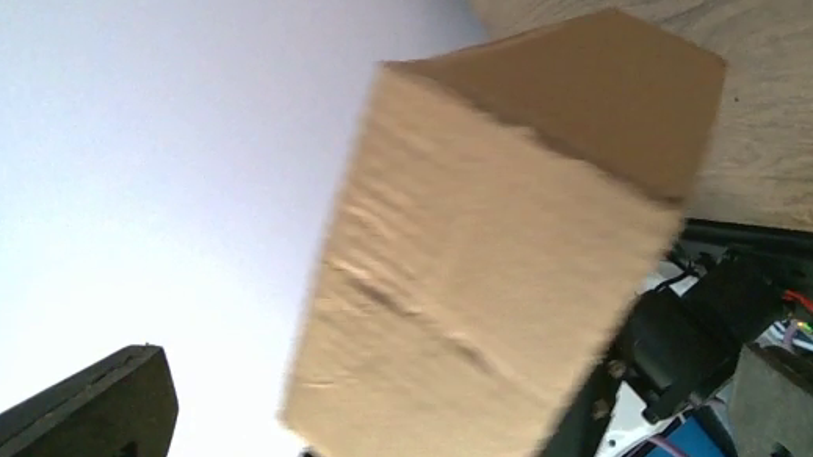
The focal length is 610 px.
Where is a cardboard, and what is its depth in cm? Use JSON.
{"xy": [520, 174], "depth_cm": 9.4}
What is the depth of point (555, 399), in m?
0.102
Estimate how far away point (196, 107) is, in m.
0.711
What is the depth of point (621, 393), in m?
0.468
